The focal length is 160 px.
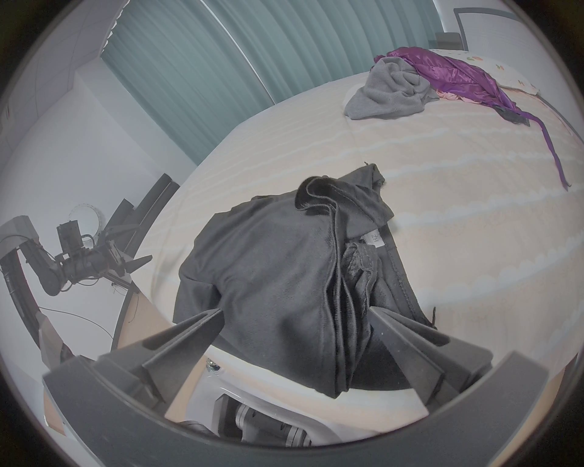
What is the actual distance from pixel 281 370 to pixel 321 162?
11.27 inches

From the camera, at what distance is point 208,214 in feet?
1.176

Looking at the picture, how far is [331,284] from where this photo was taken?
0.122 m

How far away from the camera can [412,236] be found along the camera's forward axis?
0.416 ft

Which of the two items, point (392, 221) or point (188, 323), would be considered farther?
point (392, 221)

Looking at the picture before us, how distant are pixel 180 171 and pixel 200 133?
0.667m

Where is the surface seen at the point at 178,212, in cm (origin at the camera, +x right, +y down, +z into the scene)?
(-44.1, -8.5, 52.8)

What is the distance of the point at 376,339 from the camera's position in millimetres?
91

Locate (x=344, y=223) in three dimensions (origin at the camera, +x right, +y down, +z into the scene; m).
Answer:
(0.051, -0.010, 0.147)

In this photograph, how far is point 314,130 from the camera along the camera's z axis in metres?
0.352

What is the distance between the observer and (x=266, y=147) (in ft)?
1.433

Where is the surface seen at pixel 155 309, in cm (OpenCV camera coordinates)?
(-31.2, 17.3, 26.9)

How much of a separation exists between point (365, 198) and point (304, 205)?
0.066 m

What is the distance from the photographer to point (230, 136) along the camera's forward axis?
3.406ft

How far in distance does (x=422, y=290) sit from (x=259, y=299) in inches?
5.75

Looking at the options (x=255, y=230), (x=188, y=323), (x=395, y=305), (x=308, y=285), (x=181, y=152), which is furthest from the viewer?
(x=181, y=152)

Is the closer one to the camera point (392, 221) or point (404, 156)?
point (392, 221)

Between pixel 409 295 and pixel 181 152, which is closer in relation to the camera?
pixel 409 295

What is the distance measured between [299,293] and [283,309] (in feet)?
0.066

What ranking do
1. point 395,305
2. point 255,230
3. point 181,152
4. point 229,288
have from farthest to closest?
1. point 181,152
2. point 255,230
3. point 229,288
4. point 395,305

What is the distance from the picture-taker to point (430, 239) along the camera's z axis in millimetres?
116

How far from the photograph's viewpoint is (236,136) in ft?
2.897

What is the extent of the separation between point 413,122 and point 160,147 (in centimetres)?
271.6
